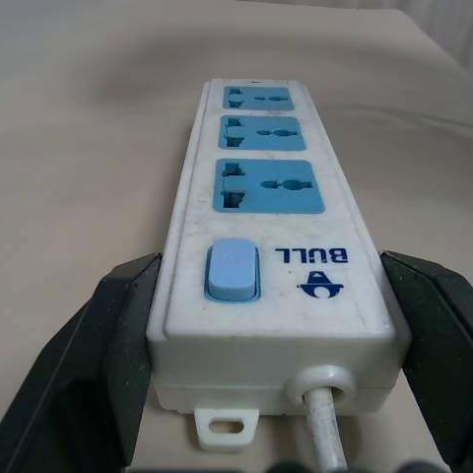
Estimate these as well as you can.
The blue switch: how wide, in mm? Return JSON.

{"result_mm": 11}

